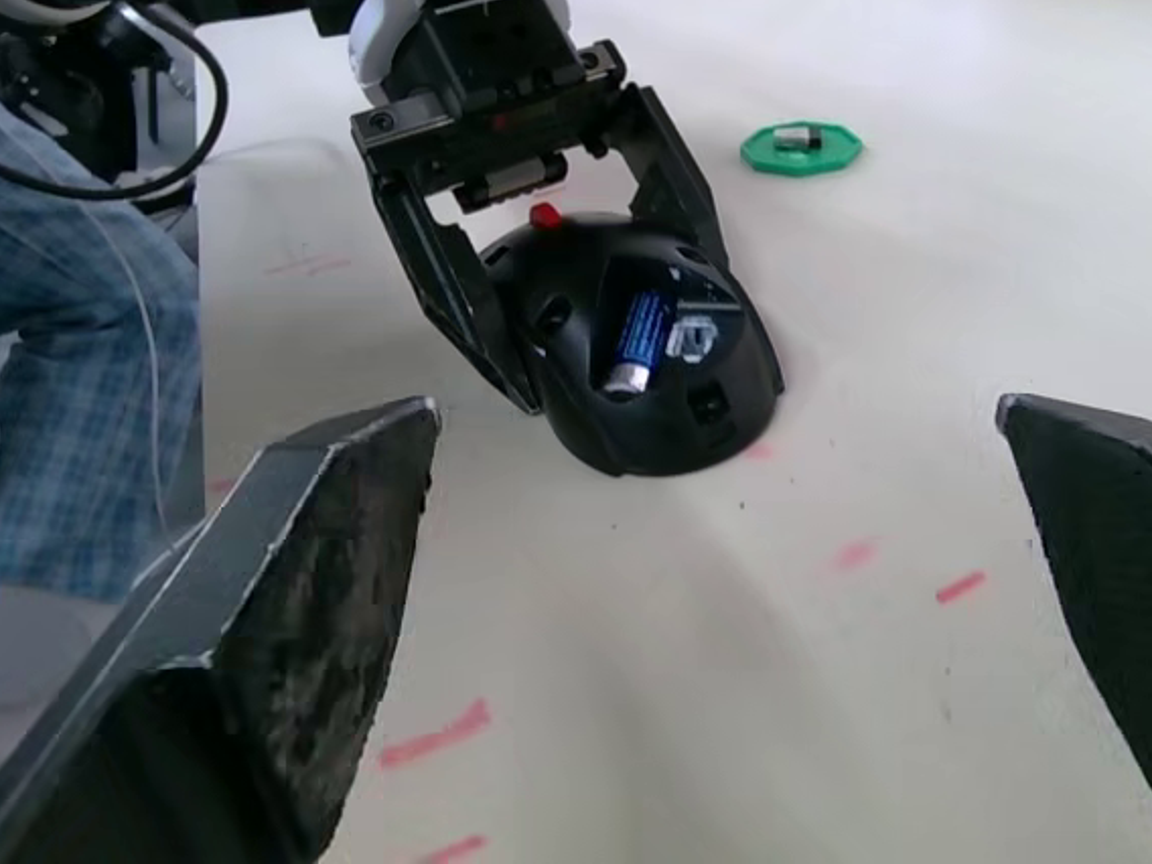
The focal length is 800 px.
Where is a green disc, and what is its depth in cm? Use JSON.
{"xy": [838, 149], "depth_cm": 30.3}
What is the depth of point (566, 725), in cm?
13.2
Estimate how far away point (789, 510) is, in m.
0.17
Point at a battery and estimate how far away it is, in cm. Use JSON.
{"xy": [650, 317], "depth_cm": 19.0}
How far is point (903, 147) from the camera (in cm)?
30.7
